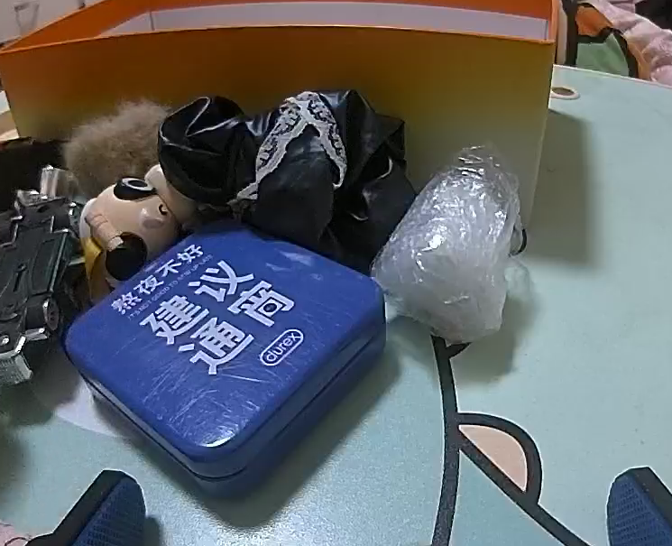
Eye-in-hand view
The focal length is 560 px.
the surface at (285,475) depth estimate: 4.7 inches
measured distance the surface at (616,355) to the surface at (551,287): 1.3 inches
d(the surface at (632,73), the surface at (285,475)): 13.6 inches
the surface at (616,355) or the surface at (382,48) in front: the surface at (616,355)
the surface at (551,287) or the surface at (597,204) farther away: the surface at (597,204)
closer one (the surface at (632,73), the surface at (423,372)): the surface at (423,372)
